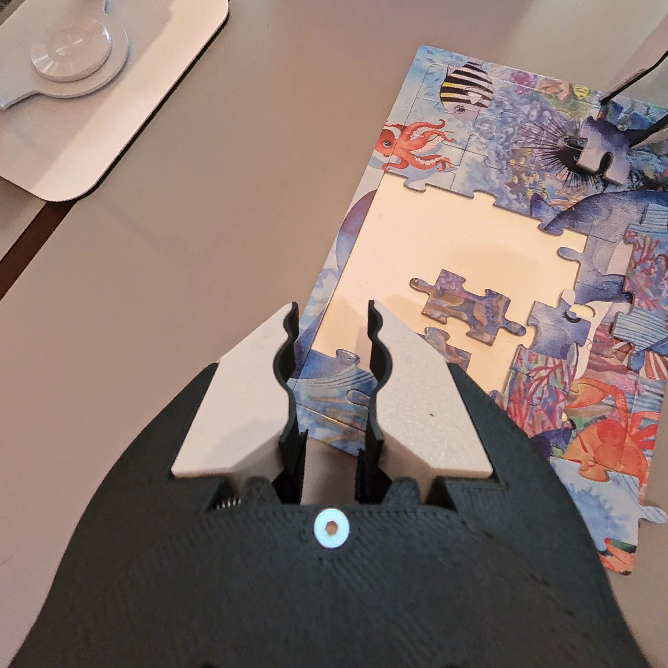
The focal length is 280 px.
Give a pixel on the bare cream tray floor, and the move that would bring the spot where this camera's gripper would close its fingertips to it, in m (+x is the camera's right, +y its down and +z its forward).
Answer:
(452,246), offset (0.079, -0.043, 0.036)

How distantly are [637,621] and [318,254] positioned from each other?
264 mm

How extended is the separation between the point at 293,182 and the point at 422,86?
0.125m

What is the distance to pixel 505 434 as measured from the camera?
7.0 centimetres

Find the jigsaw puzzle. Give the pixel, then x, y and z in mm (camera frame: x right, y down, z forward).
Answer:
(506, 151), at (122, -129, 198)

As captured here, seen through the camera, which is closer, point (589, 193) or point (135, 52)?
point (589, 193)

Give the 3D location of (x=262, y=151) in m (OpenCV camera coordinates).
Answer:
(-0.053, -0.135, 0.207)

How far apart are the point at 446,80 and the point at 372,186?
10.7 centimetres

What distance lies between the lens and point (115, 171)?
0.208m

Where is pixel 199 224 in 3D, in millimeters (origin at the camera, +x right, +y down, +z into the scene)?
(-95, -77, 197)

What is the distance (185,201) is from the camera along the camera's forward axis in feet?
0.660

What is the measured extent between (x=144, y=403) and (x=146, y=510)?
144 mm

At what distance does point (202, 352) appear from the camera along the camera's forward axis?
0.589 ft

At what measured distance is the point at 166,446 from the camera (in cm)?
6.7

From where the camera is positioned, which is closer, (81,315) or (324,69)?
(81,315)

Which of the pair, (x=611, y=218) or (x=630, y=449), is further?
(x=611, y=218)

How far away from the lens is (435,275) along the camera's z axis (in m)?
0.184

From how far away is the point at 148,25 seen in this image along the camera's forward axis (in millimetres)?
230

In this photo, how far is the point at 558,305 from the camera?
17.7cm
